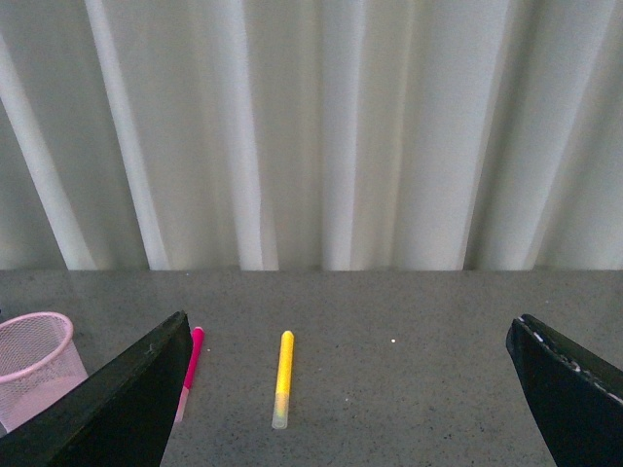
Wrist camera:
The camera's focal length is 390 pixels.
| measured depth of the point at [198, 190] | 62.5 centimeters |
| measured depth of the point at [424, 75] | 52.4 centimeters |
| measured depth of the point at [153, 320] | 54.6 centimeters |
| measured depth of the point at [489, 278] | 62.9 centimeters |
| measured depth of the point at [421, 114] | 55.2 centimeters |
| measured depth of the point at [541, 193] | 57.0 centimeters |
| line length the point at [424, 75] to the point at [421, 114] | 5.2 centimeters |
